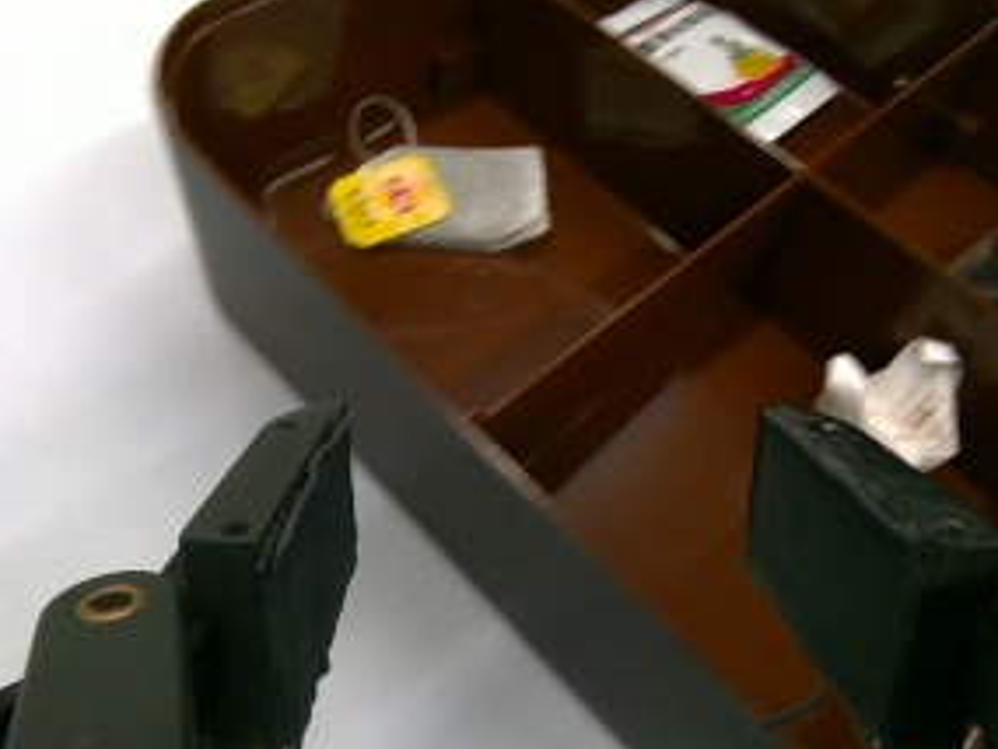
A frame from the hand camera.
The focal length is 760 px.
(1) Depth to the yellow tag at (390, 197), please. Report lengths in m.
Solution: 0.229 m
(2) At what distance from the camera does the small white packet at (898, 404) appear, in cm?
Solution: 18.9 cm
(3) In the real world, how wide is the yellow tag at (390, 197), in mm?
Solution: 33 mm
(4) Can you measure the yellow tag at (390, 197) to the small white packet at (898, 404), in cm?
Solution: 15.2 cm
